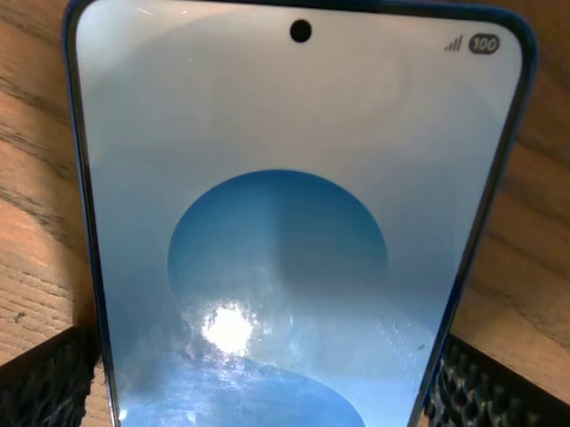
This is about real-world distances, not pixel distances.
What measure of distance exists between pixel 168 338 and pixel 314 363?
0.108 ft

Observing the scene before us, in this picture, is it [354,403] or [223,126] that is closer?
[223,126]

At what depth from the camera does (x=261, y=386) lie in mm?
89

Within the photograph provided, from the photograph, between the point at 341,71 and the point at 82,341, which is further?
the point at 82,341

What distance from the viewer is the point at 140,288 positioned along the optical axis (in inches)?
3.07

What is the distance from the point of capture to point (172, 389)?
0.291ft

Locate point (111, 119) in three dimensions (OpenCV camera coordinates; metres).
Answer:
(-0.030, -0.016, 0.065)

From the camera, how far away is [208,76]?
63 mm

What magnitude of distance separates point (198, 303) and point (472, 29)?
70 millimetres

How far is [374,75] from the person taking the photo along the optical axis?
0.064 meters

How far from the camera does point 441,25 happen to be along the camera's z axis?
0.203 ft

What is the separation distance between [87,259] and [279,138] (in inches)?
2.07

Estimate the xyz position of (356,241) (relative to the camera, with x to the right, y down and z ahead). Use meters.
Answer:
(0.014, 0.005, 0.076)

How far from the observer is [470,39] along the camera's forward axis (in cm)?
6.3

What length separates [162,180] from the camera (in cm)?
6.9

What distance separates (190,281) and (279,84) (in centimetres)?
4.2

